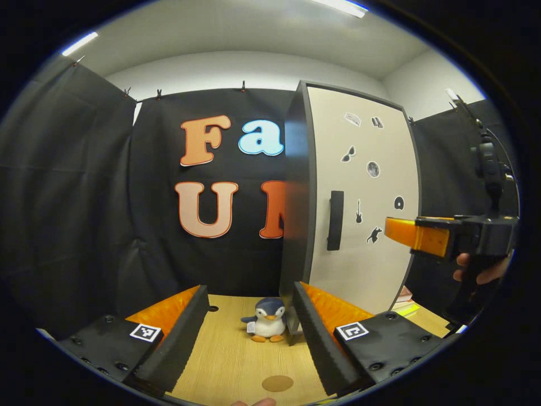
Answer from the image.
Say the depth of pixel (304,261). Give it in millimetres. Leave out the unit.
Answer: 416
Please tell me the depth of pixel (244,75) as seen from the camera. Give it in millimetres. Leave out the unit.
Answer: 951
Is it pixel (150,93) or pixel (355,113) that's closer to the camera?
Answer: pixel (355,113)
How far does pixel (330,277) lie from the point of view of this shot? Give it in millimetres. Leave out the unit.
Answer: 410
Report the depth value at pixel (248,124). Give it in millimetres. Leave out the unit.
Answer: 905
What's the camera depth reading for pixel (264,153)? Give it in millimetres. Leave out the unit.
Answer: 912
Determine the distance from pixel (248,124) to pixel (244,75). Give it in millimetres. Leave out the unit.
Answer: 517
